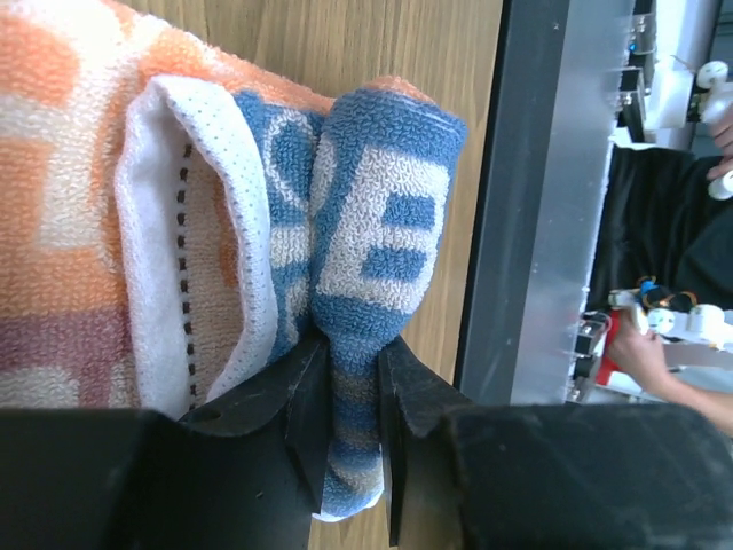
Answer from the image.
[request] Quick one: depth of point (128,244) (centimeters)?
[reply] 8.5 cm
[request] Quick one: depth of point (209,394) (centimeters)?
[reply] 10.0 cm
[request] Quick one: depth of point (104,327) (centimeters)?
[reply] 9.0 cm
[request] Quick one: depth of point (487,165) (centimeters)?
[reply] 27.4 cm
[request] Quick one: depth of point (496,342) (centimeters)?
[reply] 34.8 cm
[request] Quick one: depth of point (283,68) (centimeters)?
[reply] 12.3 cm
